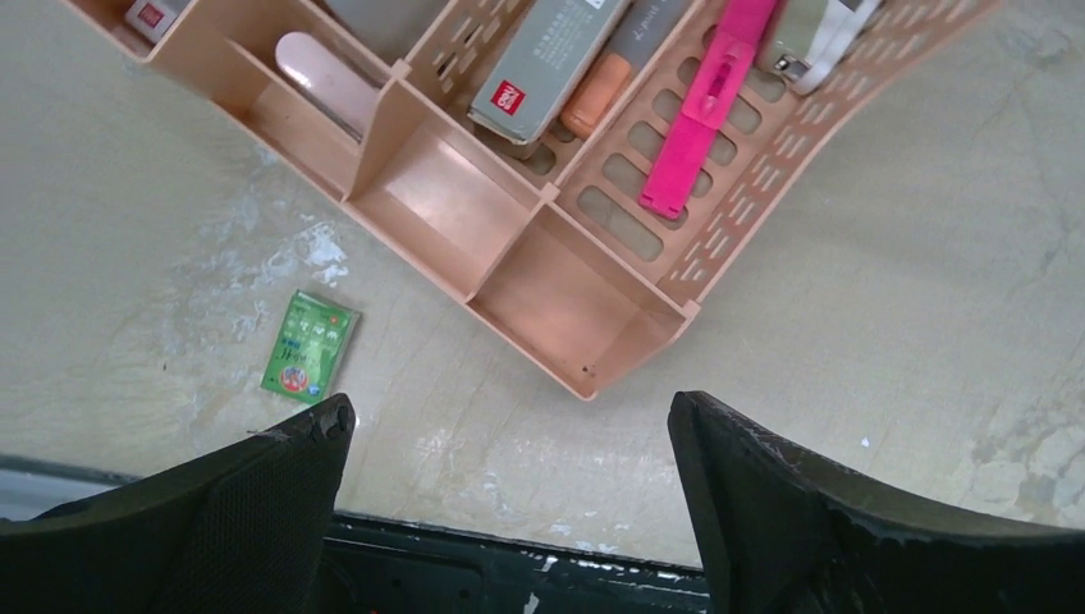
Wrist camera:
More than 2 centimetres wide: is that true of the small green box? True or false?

True

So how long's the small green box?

5.7 centimetres

